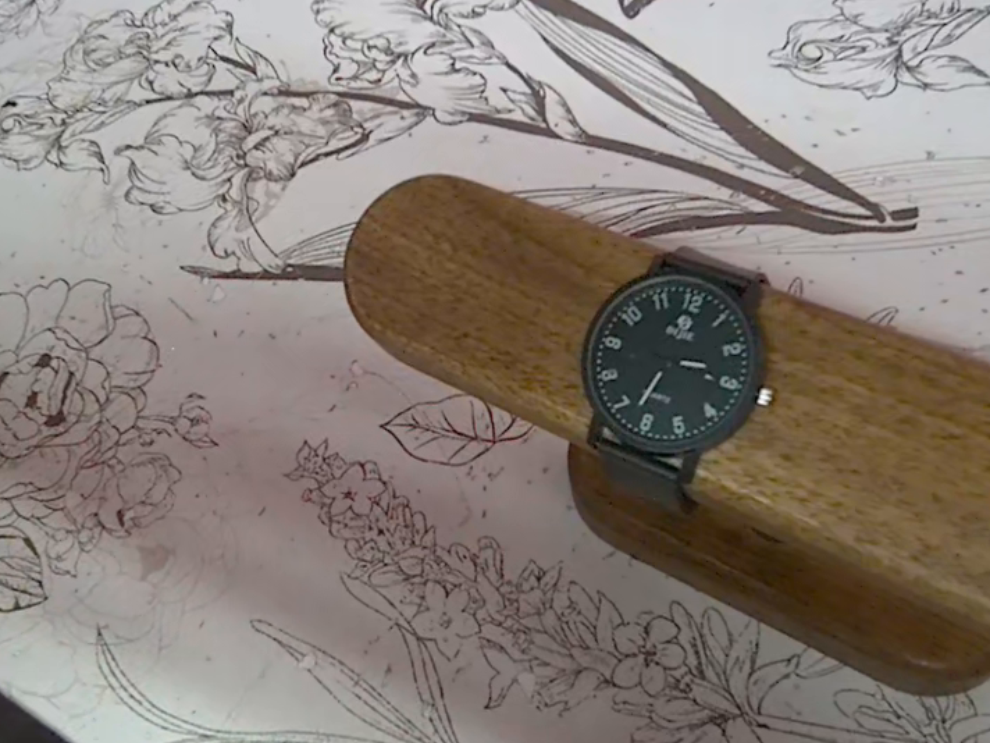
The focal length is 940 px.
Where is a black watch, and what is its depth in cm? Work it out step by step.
Pixel: (675, 338)
Opposite edges: (585, 384), (764, 375)
Size in the image = sqrt((764 - 585)^2 + (384 - 375)^2) = 179 px
Real size ≈ 4.0 cm
Distance from the camera = focal length * real size / size in the image = 940 * 4.0 / 179 = 21.0 cm
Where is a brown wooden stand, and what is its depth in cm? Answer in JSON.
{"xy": [943, 512], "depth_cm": 19.3}
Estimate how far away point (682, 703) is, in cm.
26.7
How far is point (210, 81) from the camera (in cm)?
43.9
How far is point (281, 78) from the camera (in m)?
0.43
